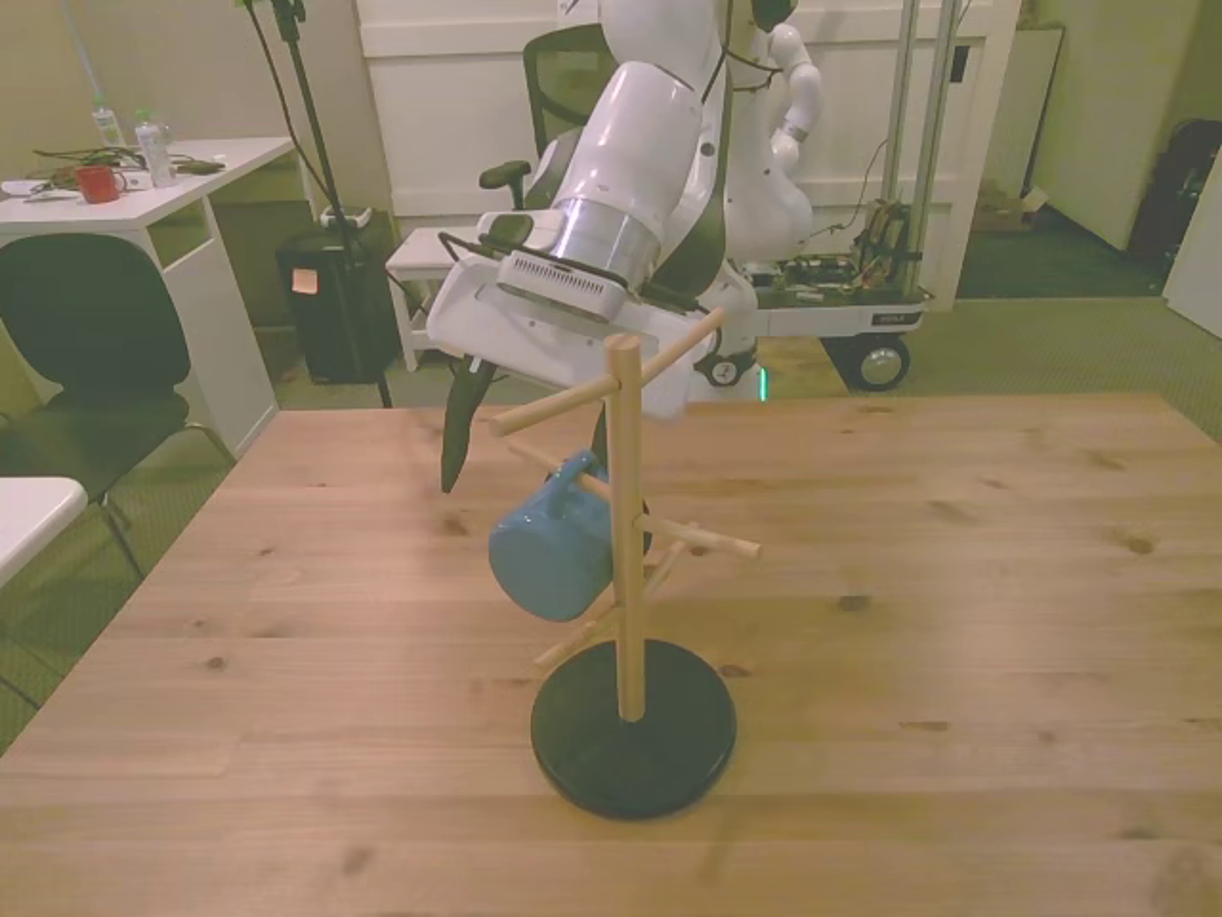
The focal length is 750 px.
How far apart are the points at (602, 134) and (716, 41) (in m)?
0.250
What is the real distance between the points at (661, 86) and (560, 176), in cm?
10.1
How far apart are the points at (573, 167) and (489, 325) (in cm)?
13.6
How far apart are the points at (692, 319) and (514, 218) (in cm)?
14.9
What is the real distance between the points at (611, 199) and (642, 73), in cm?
10.4
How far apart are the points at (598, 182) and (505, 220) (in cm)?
7.3
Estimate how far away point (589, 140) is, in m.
0.550
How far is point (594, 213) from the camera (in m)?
0.530
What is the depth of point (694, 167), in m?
0.691
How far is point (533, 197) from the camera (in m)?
0.618
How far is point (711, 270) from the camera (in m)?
0.660
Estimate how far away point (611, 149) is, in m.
0.538
